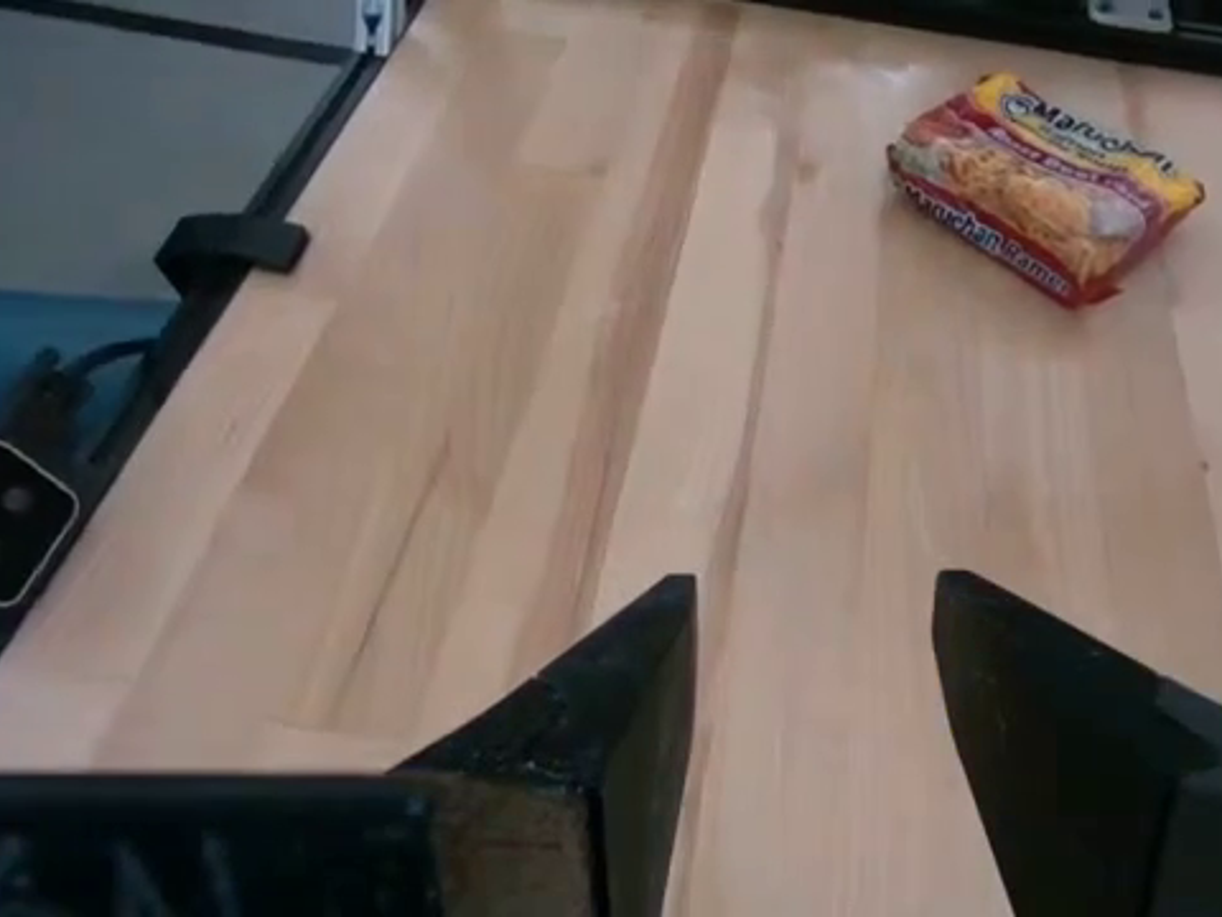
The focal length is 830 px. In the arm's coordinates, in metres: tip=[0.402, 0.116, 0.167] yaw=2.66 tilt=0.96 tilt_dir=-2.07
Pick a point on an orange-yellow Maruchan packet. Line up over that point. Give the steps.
Orange-yellow Maruchan packet: pixel (1045, 187)
Where the gripper would land: (753, 843)
Gap right in the picture ≈ 0.133 m
Gap up in the picture ≈ 0.266 m
Picture right, in the arm's axes = (cos(yaw), sin(yaw)) = (cos(2.66), sin(2.66)) = (-0.886, 0.463)
Picture up, in the arm's axes = (-sin(yaw), cos(yaw)) = (-0.463, -0.886)
Move = gap right · picture right + gap up · picture up = 0.133 · (-0.886, 0.463) + 0.266 · (-0.463, -0.886) = (-0.241, -0.174) m
Goal = tip + move = (0.402, 0.116) + (-0.241, -0.174) = (0.161, -0.058) m
Length of the move = √((-0.241)² + (-0.174)²) = 0.297 m
Lined up already (within 0.02 m)? 0.297 ≥ 0.02, so no
